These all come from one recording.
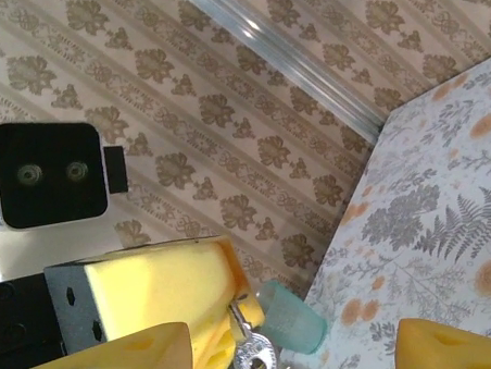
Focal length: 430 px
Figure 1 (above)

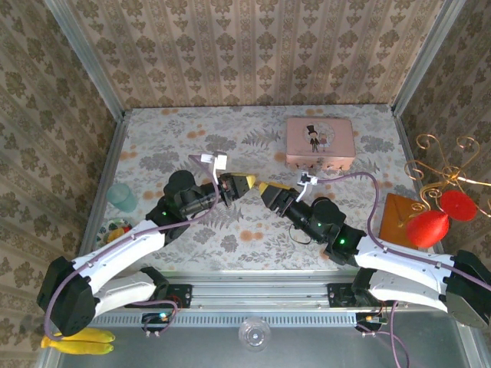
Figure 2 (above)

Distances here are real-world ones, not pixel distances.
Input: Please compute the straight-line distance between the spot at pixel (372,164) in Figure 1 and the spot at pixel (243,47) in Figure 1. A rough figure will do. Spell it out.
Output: Thirty-five centimetres
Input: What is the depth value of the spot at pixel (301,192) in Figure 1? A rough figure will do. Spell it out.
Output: Eighty-three centimetres
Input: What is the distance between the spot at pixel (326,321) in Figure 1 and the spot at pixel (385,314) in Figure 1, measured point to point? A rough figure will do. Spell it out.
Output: Twelve centimetres
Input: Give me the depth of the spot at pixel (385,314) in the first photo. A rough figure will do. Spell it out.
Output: Forty-nine centimetres
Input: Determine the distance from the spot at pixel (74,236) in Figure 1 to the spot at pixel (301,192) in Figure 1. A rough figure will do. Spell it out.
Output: Sixty-five centimetres
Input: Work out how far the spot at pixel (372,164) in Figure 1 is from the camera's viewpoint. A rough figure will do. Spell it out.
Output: Seventy-eight centimetres
